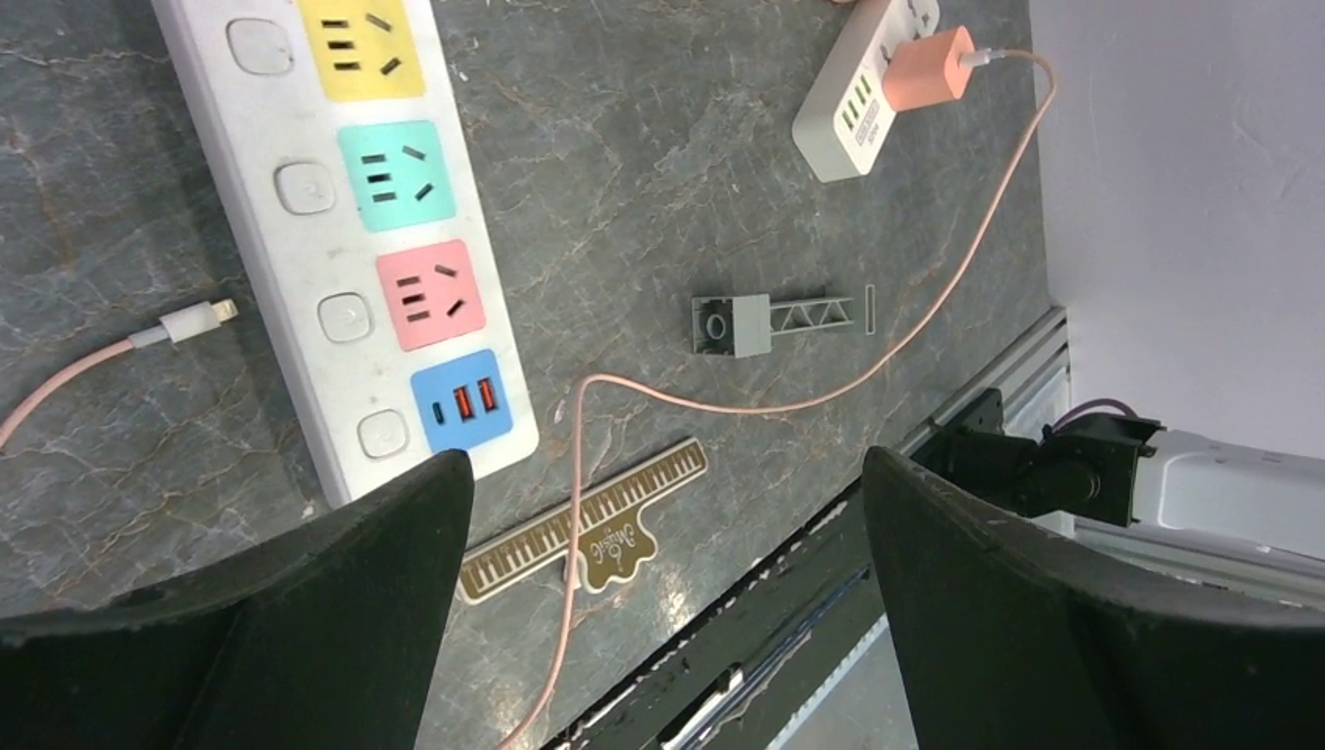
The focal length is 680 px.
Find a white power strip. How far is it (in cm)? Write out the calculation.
Pixel: (297, 235)
Edges: (242, 258), (478, 198)
Apparent span = √((478 - 242)² + (258 - 198)²) = 244 px
Actual span ≈ 7.9 cm
Distance from the camera = focal length · actual span / apparent span = 680 · 7.9 / 244 = 22.0 cm
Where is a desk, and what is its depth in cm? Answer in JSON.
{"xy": [657, 188], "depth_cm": 34.6}
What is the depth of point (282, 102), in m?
0.204
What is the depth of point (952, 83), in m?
0.401
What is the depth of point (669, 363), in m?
0.361
